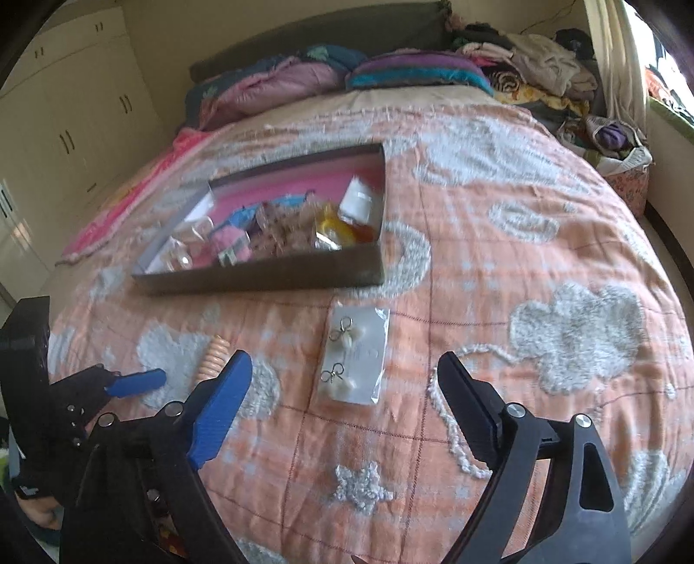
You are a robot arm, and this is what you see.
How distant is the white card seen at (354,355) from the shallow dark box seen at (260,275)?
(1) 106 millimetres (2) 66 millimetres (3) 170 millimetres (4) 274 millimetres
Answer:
(1) 106 millimetres
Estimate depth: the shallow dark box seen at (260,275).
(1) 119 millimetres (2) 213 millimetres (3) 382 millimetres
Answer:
(2) 213 millimetres
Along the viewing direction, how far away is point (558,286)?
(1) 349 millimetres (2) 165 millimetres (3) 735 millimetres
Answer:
(2) 165 millimetres
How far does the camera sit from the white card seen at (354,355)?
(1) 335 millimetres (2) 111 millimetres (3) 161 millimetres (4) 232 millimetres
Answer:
(3) 161 millimetres
